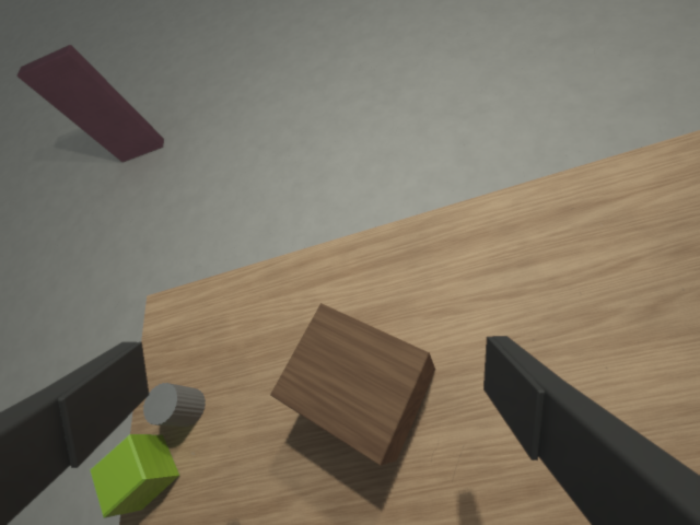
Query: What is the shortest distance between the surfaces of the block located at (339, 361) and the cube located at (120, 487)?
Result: 8.7 centimetres
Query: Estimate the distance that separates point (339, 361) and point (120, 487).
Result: 14.2 centimetres
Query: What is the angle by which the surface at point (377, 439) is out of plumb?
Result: 90 deg
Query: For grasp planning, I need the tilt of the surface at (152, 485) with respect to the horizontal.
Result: 90 deg
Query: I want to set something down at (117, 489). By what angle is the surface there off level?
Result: 0 deg
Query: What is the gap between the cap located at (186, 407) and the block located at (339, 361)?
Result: 6.9 centimetres
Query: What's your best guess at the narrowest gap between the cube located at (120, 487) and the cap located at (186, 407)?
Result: 1.1 centimetres
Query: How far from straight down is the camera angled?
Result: 31 deg
